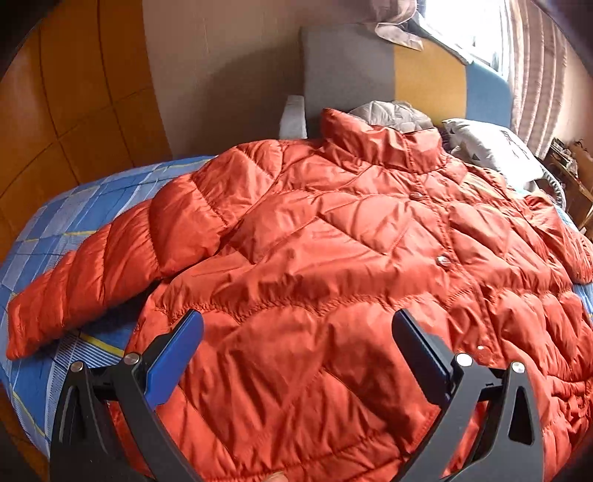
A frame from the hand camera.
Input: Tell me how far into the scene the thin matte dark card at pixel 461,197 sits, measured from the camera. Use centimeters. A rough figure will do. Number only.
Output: not in this picture
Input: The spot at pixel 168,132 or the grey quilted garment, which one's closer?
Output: grey quilted garment
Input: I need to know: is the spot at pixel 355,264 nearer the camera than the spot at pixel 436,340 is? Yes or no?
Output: no
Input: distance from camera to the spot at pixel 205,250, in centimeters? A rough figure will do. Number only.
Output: 18
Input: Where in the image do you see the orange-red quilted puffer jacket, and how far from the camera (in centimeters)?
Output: 334,241, 18 cm
